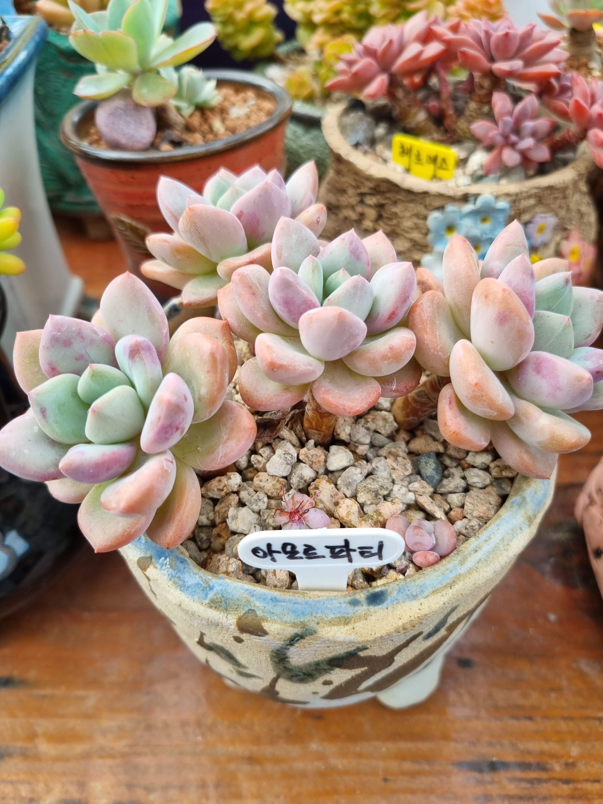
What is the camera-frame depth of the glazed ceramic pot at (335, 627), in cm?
22.8
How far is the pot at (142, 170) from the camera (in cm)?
39.5
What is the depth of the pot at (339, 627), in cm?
22.8
